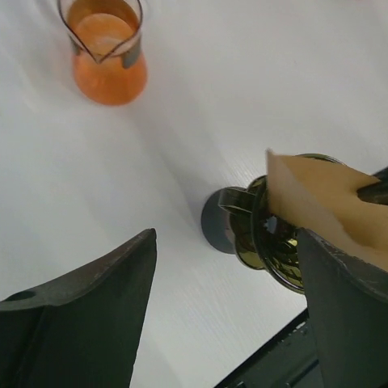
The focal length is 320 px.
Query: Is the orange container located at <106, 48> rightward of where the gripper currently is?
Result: no
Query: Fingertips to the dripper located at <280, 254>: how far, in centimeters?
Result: 9.3 cm
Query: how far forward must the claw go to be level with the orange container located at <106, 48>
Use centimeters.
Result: 22.9 cm
